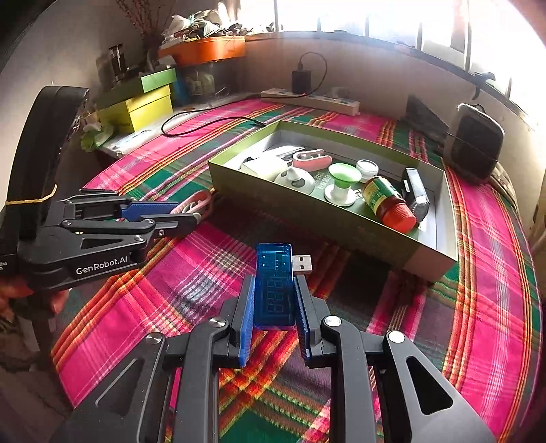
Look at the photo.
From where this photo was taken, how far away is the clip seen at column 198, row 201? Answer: ~19.0 cm
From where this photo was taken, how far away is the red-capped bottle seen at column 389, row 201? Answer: ~16.3 cm
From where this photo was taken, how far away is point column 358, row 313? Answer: ~12.8 cm
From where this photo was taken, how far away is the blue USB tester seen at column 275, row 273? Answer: ~11.9 cm
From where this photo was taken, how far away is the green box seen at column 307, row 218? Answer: ~17.2 cm
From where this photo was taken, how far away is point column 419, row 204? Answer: ~16.7 cm
